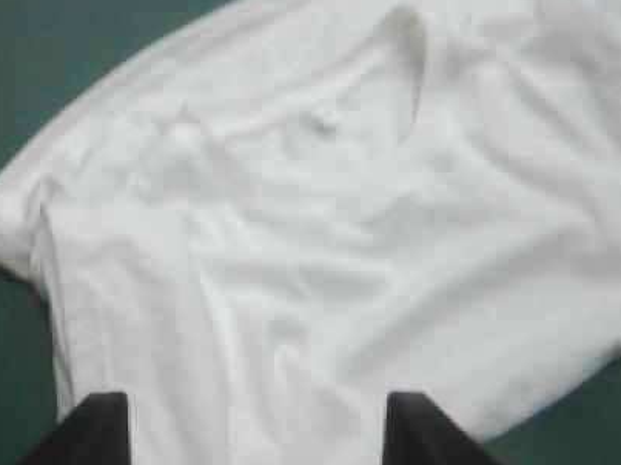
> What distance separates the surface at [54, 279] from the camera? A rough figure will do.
38 centimeters.
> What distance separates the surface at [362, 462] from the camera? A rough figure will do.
40 centimeters.
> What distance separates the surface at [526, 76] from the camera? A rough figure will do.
52 centimeters.
